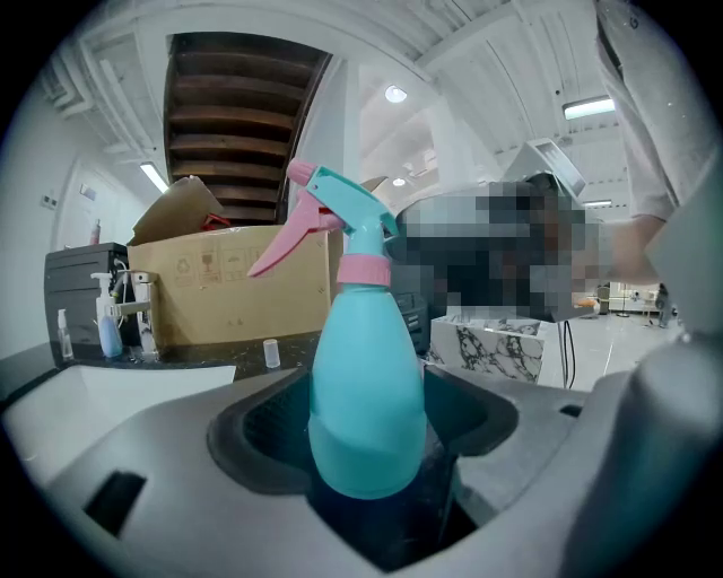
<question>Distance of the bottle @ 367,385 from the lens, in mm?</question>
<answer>It's roughly 69 millimeters from the lens.</answer>
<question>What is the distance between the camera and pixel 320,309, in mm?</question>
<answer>Somewhere near 448 millimeters.</answer>
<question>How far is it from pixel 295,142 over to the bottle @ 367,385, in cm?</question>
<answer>~197.1 centimeters</answer>
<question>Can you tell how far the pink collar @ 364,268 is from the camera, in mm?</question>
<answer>About 80 millimeters from the camera.</answer>
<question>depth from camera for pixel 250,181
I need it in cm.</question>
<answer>142.4 centimeters from the camera.</answer>
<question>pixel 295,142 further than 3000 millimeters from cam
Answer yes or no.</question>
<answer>No</answer>
